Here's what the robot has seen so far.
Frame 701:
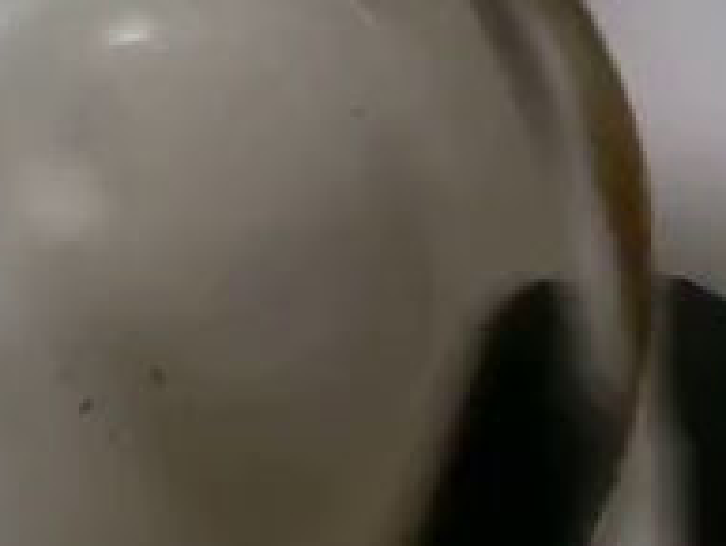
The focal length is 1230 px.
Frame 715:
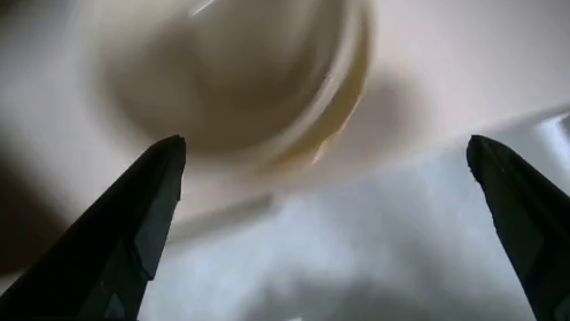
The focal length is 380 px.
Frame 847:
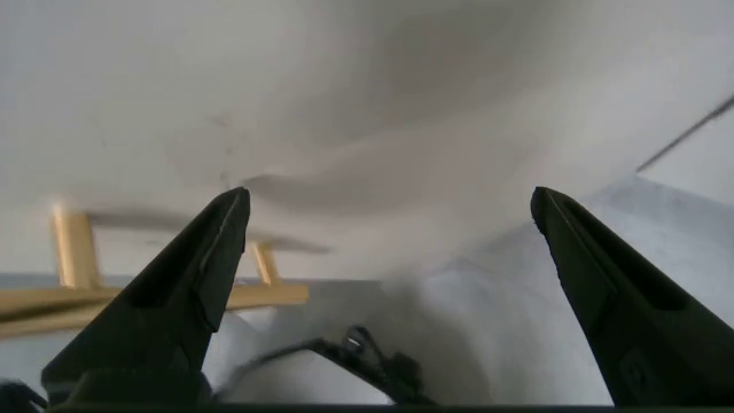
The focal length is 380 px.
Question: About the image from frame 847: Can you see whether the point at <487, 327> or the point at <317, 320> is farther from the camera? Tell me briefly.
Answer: The more distant is the point at <317, 320>.

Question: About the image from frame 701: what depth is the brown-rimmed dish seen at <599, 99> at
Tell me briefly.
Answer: Its depth is about 0.174 m.

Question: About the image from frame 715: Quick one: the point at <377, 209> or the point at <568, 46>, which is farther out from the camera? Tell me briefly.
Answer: The point at <377, 209> is the farther one.

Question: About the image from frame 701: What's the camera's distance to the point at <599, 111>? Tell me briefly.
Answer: I'd estimate 0.174 m.

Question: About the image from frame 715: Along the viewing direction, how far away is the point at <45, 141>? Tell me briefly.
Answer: About 0.328 m from the camera.

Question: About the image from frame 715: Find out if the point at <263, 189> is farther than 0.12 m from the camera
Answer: yes

